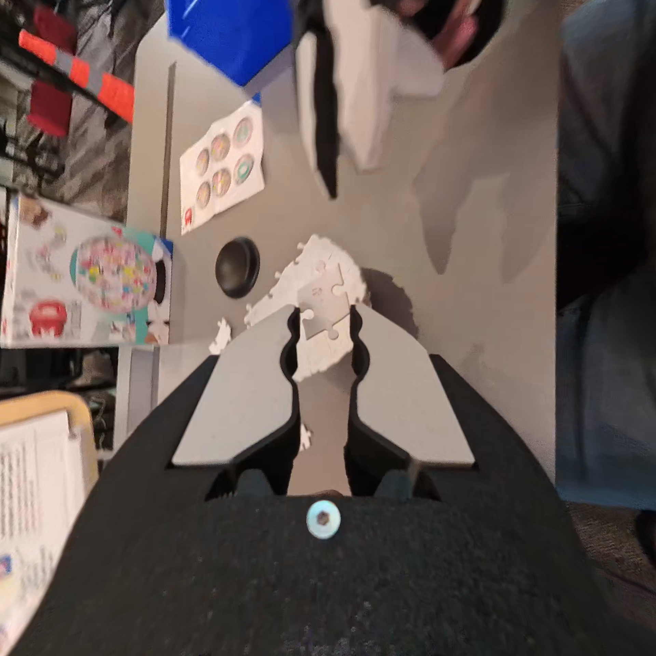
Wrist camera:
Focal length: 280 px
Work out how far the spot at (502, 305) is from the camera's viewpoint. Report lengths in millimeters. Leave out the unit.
222
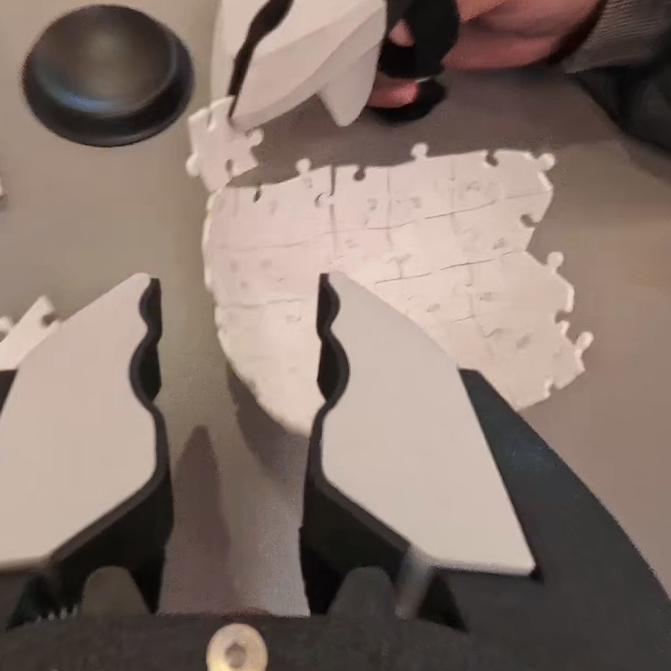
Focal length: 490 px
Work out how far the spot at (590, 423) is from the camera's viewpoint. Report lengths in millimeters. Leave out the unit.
251
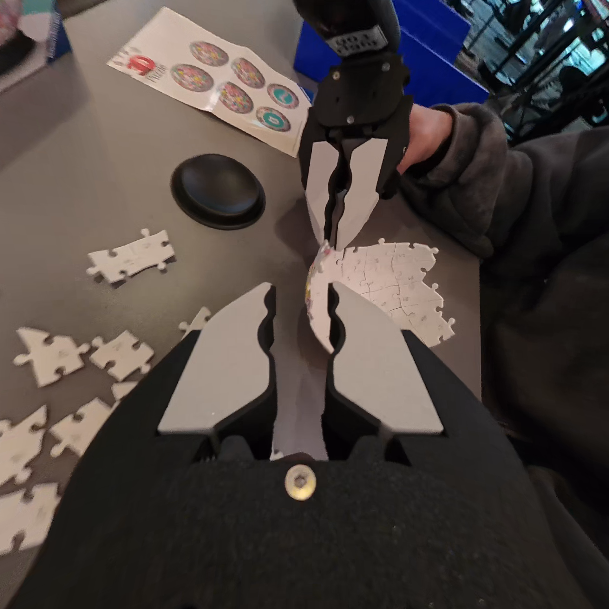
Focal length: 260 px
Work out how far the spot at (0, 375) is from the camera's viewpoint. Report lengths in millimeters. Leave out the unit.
158
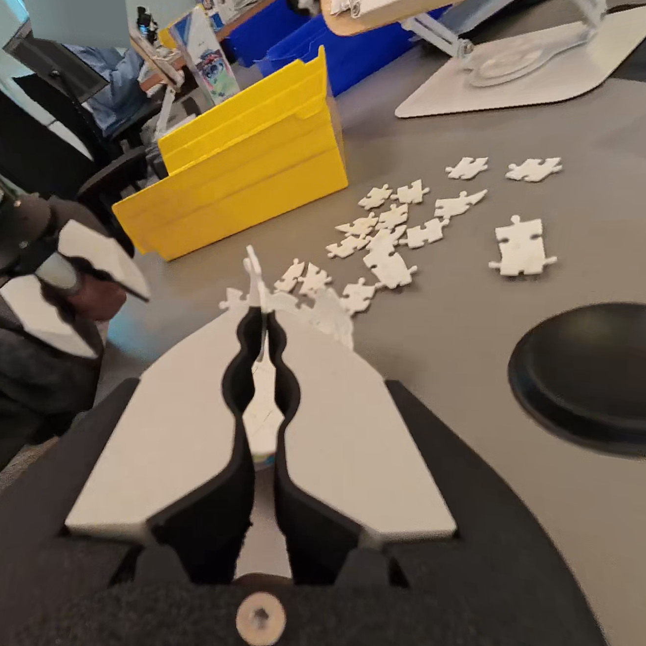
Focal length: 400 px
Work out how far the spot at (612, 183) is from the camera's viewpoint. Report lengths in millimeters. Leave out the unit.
322
